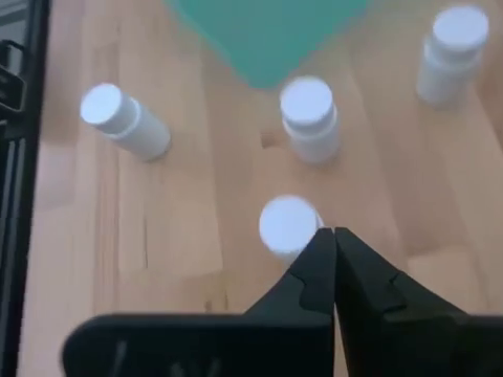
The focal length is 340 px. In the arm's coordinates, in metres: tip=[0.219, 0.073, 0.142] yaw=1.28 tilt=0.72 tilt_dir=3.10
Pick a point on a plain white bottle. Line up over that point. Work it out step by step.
Plain white bottle: at (456, 42)
Spot straight below the gripper: (354, 281)
Offset right in the image ≈ 0.076 m
Offset up in the image ≈ 0.147 m
Image right, in the arm's axes = (cos(yaw), sin(yaw)) = (cos(1.28), sin(1.28)) = (0.287, 0.958)
Image up, in the arm's axes = (-sin(yaw), cos(yaw)) = (-0.958, 0.287)
Move = offset right × image right + offset up × image up = 0.076 × (0.287, 0.958) + 0.147 × (-0.958, 0.287) = (-0.119, 0.115) m
Target = tip + move = (0.219, 0.073) + (-0.119, 0.115) = (0.100, 0.188) m
Distance to move = √((-0.119)² + 0.115²) = 0.165 m
Lined up to begin with (within 0.02 m)? 0.165 ≥ 0.02, so no
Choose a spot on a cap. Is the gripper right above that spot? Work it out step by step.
Cap: at (290, 221)
Spot straight below the gripper: (354, 281)
Offset right in the image ≈ -0.033 m
Offset up in the image ≈ 0.030 m
Image right, in the arm's axes = (cos(yaw), sin(yaw)) = (cos(1.28), sin(1.28)) = (0.287, 0.958)
Image up, in the arm's axes = (-sin(yaw), cos(yaw)) = (-0.958, 0.287)
Move = offset right × image right + offset up × image up = -0.033 × (0.287, 0.958) + 0.030 × (-0.958, 0.287) = (-0.038, -0.023) m
Target = tip + move = (0.219, 0.073) + (-0.038, -0.023) = (0.181, 0.050) m
Distance to move = √((-0.038)² + (-0.023)²) = 0.044 m
Lined up (within 0.02 m)? 0.044 ≥ 0.02, so no
